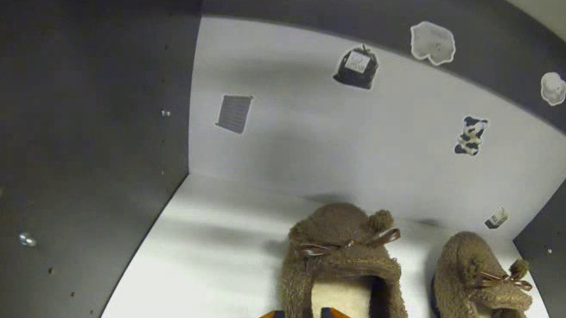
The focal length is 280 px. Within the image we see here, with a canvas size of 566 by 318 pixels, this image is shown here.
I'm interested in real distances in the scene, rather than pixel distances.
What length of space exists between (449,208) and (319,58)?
0.259m

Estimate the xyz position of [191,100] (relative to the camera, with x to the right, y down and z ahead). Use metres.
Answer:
(-0.093, -0.069, 0.265)

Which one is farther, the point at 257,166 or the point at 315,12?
the point at 257,166

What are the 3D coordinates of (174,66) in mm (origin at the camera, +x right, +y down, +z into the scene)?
(-93, -91, 214)

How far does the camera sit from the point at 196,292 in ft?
0.609

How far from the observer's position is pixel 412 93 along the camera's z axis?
0.769 ft

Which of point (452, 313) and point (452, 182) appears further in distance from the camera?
point (452, 182)

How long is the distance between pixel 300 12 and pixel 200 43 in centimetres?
9.6

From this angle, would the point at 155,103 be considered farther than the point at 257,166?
No

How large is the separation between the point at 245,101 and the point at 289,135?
58mm

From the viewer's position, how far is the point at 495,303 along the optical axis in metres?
0.124

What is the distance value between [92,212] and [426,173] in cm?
31.6

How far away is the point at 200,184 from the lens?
0.990 feet

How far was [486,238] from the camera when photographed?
0.314 m

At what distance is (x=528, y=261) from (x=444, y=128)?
28.2 cm

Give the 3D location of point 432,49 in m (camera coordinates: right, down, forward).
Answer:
(0.131, -0.118, 0.207)

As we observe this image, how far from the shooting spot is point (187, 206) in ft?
0.877

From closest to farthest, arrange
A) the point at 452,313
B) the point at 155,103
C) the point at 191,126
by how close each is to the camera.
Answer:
1. the point at 452,313
2. the point at 155,103
3. the point at 191,126

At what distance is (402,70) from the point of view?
0.734 feet

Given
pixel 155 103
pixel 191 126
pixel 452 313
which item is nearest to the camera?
pixel 452 313

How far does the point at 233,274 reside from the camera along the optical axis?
20.8 centimetres

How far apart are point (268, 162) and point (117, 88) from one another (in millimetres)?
182

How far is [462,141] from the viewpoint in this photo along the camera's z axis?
9.89 inches
